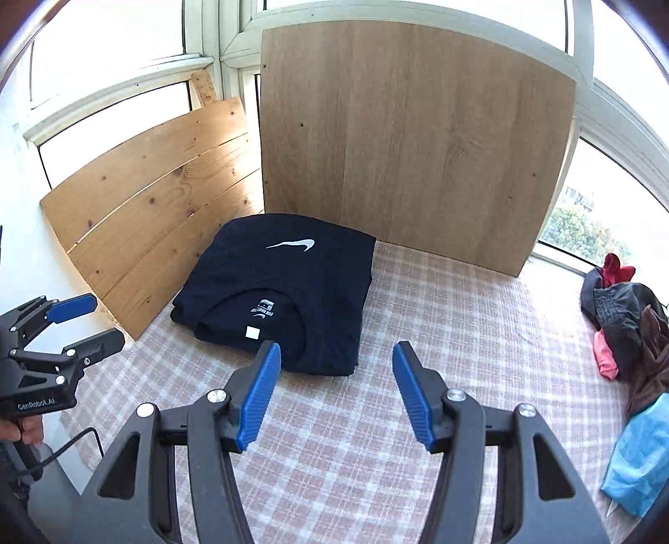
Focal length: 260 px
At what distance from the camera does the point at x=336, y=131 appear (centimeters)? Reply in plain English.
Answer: In camera coordinates, the point at x=336, y=131 has a depth of 41.9 cm.
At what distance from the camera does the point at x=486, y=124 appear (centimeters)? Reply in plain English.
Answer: In camera coordinates, the point at x=486, y=124 has a depth of 32.0 cm.
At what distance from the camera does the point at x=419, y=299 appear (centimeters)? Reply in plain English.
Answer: In camera coordinates, the point at x=419, y=299 has a depth of 42.7 cm.
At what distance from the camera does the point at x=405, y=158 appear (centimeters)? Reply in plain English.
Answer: In camera coordinates, the point at x=405, y=158 has a depth of 41.3 cm.
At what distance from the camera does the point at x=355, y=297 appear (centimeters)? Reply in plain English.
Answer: In camera coordinates, the point at x=355, y=297 has a depth of 37.2 cm.
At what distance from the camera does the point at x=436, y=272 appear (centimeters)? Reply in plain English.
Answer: In camera coordinates, the point at x=436, y=272 has a depth of 47.6 cm.
